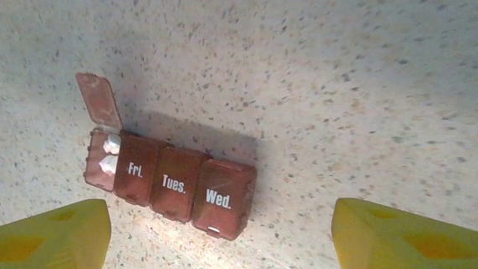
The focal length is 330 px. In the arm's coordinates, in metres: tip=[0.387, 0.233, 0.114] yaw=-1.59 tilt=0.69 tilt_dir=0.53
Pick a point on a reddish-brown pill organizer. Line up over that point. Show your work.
Reddish-brown pill organizer: pixel (185, 185)
Going straight down, the gripper lands at: (292, 172)
Gap right in the picture: about -0.057 m
Gap up in the picture: about -0.007 m
Picture right, in the arm's axes = (cos(yaw), sin(yaw)) = (cos(-1.59), sin(-1.59)) = (-0.019, -1.000)
Picture up, in the arm's axes = (-sin(yaw), cos(yaw)) = (1.000, -0.019)
Move = gap right * picture right + gap up * picture up = -0.057 * (-0.019, -1.000) + (-0.007) * (1.000, -0.019) = (-0.006, 0.057) m
Goal = tip + move = (0.387, 0.233) + (-0.006, 0.057) = (0.381, 0.290) m
Length of the move = sqrt((-0.006)^2 + 0.057^2) = 0.057 m
Lined up already (within 0.02 m)? 0.057 >= 0.02, so no
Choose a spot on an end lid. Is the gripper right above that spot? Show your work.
End lid: pixel (94, 87)
Going straight down, the gripper lands at: (292, 172)
Gap right in the picture: about -0.108 m
Gap up in the picture: about 0.051 m
Picture right, in the arm's axes = (cos(yaw), sin(yaw)) = (cos(-1.59), sin(-1.59)) = (-0.019, -1.000)
Picture up, in the arm's axes = (-sin(yaw), cos(yaw)) = (1.000, -0.019)
Move = gap right * picture right + gap up * picture up = -0.108 * (-0.019, -1.000) + 0.051 * (1.000, -0.019) = (0.053, 0.107) m
Goal = tip + move = (0.387, 0.233) + (0.053, 0.107) = (0.440, 0.340) m
Length of the move = sqrt(0.053^2 + 0.107^2) = 0.119 m
Lined up (within 0.02 m)? 0.119 >= 0.02, so no
